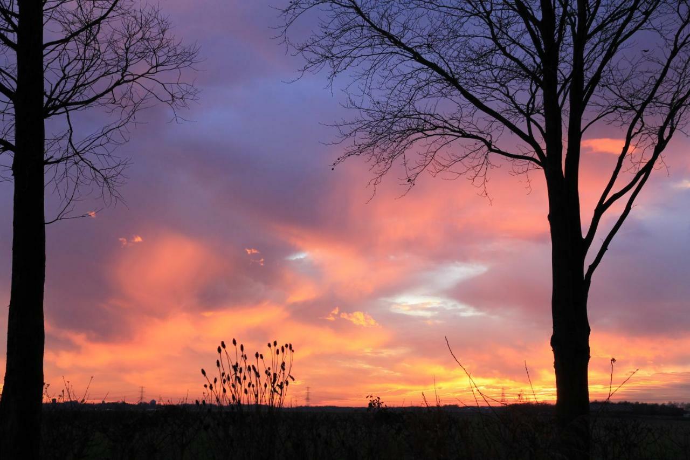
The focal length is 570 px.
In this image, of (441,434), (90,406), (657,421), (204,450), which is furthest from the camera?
(657,421)

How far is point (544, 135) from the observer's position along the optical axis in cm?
884

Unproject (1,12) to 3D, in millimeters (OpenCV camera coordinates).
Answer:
(-4708, -2976, 7805)

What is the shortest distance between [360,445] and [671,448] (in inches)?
239

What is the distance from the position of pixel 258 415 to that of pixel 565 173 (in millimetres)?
5624

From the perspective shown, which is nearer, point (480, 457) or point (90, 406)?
point (480, 457)

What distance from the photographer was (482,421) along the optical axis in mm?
8211

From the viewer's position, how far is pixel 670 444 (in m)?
12.9

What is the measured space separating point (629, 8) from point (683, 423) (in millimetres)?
24531

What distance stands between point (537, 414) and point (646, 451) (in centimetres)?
539

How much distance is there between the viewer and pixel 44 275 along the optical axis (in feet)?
23.2

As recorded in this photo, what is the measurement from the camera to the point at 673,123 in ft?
30.4

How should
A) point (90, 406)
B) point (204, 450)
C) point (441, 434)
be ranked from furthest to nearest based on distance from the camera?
point (90, 406)
point (204, 450)
point (441, 434)

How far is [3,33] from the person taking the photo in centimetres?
791

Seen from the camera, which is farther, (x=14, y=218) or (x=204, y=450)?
(x=204, y=450)

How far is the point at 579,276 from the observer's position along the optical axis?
810 cm

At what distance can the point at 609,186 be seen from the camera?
28.5 ft

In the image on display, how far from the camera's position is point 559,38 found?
8633mm

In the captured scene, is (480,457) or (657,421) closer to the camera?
(480,457)

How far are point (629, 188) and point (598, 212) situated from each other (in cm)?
68

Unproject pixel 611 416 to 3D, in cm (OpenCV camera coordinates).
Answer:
(480, 335, 1027)

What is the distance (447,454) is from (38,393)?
495 cm

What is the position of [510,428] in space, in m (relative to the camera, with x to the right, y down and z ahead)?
(1.88, 2.26, 6.46)
